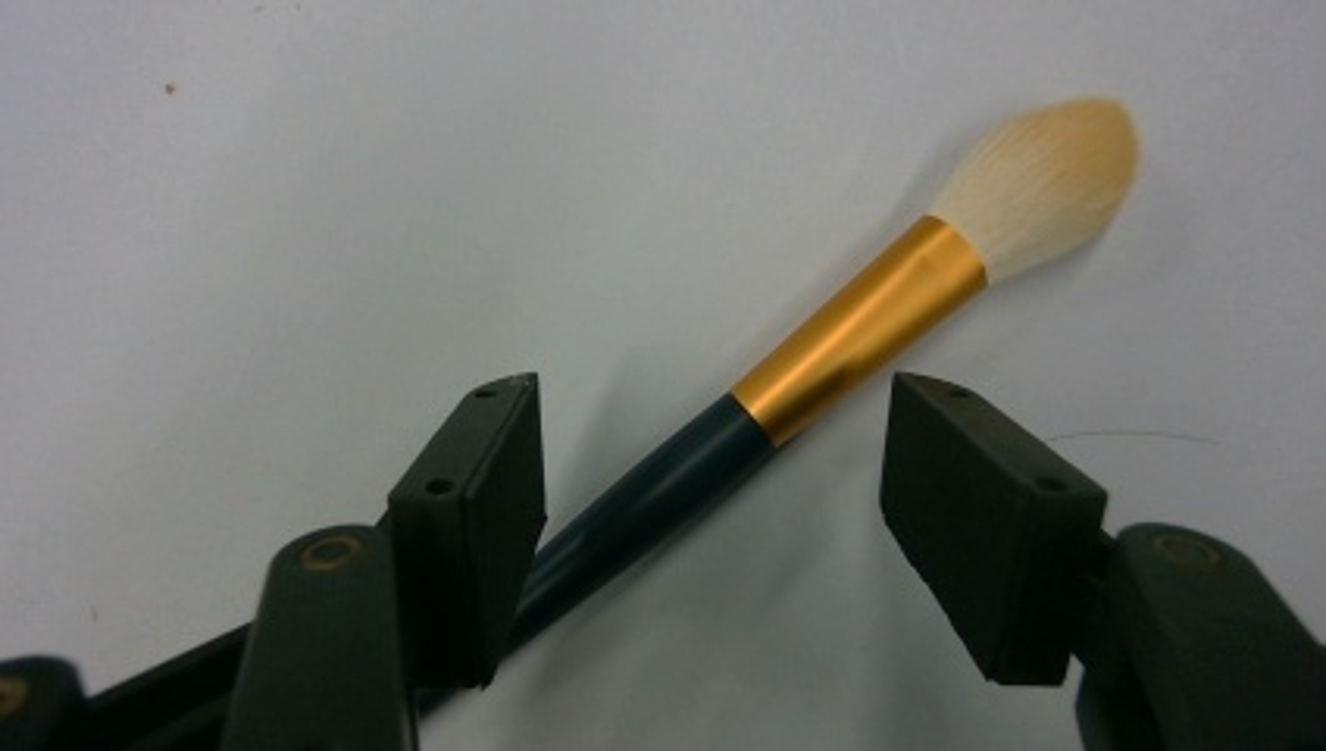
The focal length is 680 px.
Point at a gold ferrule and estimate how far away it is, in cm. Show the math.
Location: (924, 276)
Endpoints: (758, 419), (964, 242)
Apparent span = √((964 − 758)² + (419 − 242)²) = 272 px
Physical span ≈ 4.7 cm
Depth = focal length × physical span / apparent span = 680 × 4.7 / 272 = 11.8 cm
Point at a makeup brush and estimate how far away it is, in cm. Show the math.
Location: (1033, 195)
Endpoints: (569, 522), (1129, 123)
Apparent span = √((1129 − 569)² + (522 − 123)²) = 688 px
Physical span ≈ 11.9 cm
Depth = focal length × physical span / apparent span = 680 × 11.9 / 688 = 11.8 cm
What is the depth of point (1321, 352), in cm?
11.8
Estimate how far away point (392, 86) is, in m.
0.142
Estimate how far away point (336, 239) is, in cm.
14.0
